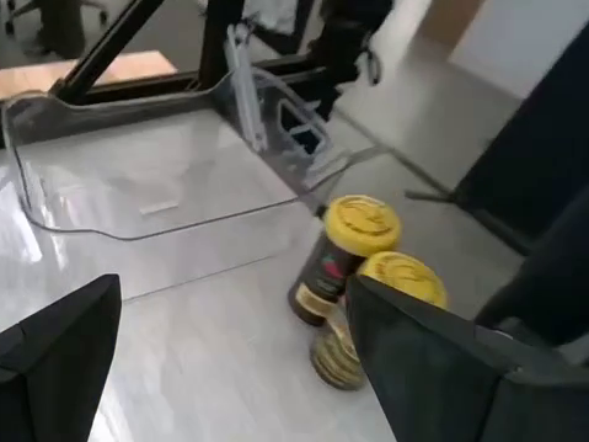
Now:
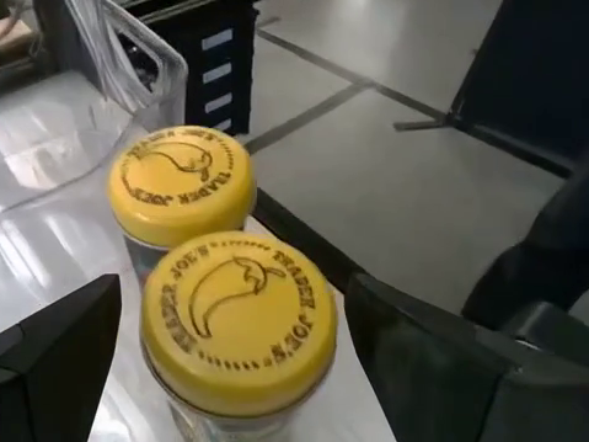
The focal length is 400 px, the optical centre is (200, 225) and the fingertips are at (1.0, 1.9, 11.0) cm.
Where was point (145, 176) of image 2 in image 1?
[351, 218]
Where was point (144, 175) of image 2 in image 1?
[351, 217]
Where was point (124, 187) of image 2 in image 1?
[340, 220]
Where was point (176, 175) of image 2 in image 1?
[366, 221]
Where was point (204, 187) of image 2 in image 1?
[382, 231]
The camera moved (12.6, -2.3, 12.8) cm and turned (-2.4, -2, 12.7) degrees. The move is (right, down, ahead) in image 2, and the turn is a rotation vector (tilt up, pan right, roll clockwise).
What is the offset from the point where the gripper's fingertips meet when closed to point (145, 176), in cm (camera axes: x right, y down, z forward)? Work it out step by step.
Same point in image 1: (351, 218)
Lens distortion: small
With the camera's turn undone = (351, 218) rotated by (2.4, 2, -12.7) degrees = (360, 166)
Disparity in x = 360 - 145 = 215 px
Pixels from centre = 360 - 200 = 160 px
Depth = (focal length * move right - pixels from centre * move ahead) / disparity = (400 * 12.6 - 160 * 12.8) / 215 = (5040 - 2048) / 215 = 2992 / 215 = 13.9 cm
Right of the camera = (x - centre x) * depth / focal length = (145 - 200) * 13.9 / 400 = -1.9 cm
Down from the camera = (y - centre y) * depth / focal length = (176 - 225) * 13.9 / 400 = -1.7 cm
Offset = (right, down, depth) - fingertips = (-1.9, -1.7, 13.9) - (1.0, 1.9, 11.0) = (-2.9, -3.6, 2.9) cm
Between the fingers? no
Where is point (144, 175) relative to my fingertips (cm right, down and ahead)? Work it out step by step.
Same point in image 1: (351, 217)
Lens distortion: small
With the camera's turn undone = (351, 217) rotated by (2.4, 2, -12.7) degrees = (360, 165)
Disparity in x = 360 - 144 = 216 px
Pixels from centre = 360 - 200 = 160 px
Depth = (focal length * move right - pixels from centre * move ahead) / disparity = (400 * 12.6 - 160 * 12.8) / 216 = (5040 - 2048) / 216 = 2992 / 216 = 13.9 cm
Right of the camera = (x - centre x) * depth / focal length = (144 - 200) * 13.9 / 400 = -1.9 cm
Down from the camera = (y - centre y) * depth / focal length = (175 - 225) * 13.9 / 400 = -1.7 cm
Offset = (right, down, depth) - fingertips = (-1.9, -1.7, 13.9) - (1.0, 1.9, 11.0) = (-2.9, -3.6, 2.9) cm
Between the fingers? no
